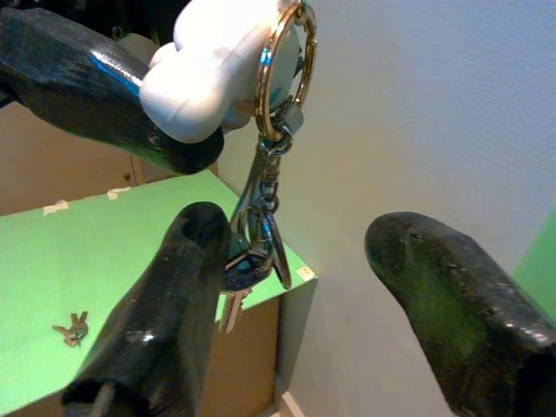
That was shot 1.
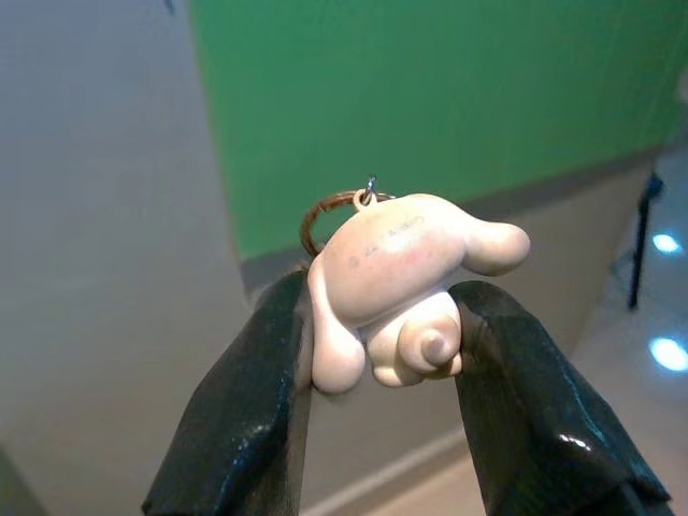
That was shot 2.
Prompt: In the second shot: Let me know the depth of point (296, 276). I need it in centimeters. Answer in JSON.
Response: {"answer_cm": 9.3}

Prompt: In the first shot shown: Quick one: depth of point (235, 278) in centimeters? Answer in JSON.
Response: {"answer_cm": 10.8}

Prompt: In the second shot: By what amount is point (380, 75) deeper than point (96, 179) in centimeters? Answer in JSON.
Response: {"answer_cm": 5.6}

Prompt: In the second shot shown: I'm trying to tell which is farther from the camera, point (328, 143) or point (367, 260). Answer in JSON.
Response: {"answer": "point (328, 143)"}

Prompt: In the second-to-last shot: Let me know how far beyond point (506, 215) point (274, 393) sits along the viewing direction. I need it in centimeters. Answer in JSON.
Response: {"answer_cm": 56.6}

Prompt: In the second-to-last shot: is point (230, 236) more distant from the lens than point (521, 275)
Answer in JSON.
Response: {"answer": false}

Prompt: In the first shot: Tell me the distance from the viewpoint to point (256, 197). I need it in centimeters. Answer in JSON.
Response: {"answer_cm": 10.3}

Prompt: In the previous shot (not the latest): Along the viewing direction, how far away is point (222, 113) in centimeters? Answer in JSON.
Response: {"answer_cm": 7.3}

